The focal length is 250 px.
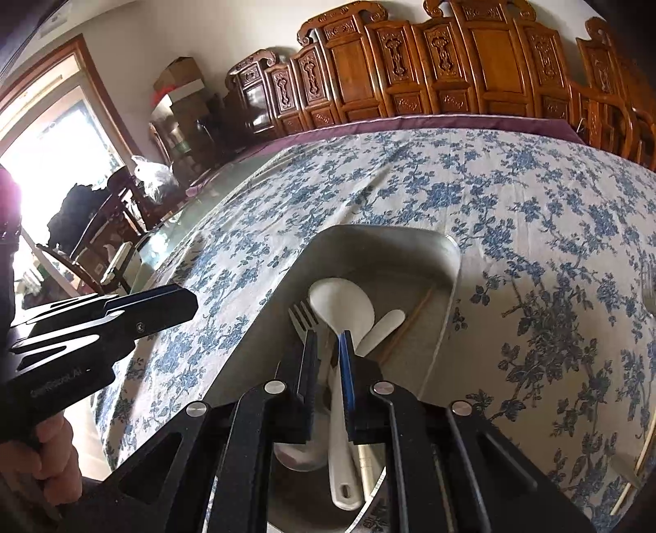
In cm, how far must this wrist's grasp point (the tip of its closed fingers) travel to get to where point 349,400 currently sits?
5.3

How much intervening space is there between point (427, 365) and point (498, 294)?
87 mm

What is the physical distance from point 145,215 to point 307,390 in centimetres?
157.1

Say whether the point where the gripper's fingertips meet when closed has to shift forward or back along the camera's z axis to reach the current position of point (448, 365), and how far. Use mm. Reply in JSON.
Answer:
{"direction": "forward", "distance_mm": 27}

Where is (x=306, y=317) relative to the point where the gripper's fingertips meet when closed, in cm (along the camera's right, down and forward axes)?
(-1.8, -0.4, 7.1)

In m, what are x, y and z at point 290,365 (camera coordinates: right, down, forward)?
(-0.014, 0.035, 0.094)

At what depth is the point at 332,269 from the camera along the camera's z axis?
231 mm

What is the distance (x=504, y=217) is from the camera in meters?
0.223

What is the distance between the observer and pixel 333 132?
3.462 ft

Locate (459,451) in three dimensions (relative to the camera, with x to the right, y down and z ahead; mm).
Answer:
(36, 48, 50)

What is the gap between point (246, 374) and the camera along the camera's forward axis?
0.551 ft

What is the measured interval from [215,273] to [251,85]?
1595 millimetres

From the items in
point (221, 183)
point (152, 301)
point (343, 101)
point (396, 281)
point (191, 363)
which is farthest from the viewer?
point (343, 101)

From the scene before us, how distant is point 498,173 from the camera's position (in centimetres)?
27.6

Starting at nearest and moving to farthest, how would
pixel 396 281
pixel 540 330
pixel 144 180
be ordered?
1. pixel 540 330
2. pixel 396 281
3. pixel 144 180

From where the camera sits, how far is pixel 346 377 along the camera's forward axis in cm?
8.7

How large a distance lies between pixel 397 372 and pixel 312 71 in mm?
1478

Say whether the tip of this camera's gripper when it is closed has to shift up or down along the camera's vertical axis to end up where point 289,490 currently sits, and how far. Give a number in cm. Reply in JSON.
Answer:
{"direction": "down", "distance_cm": 11.2}

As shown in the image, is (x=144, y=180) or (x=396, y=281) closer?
(x=396, y=281)

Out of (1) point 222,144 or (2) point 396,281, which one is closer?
(2) point 396,281

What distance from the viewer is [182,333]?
28.0 centimetres

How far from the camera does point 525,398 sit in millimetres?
114

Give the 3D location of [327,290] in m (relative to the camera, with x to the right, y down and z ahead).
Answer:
(0.001, 0.010, 0.177)

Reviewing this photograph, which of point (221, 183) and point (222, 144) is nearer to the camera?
point (221, 183)

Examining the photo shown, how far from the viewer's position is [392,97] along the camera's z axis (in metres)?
0.940

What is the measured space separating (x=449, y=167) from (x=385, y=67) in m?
0.973

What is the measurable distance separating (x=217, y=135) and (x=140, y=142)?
0.768 m
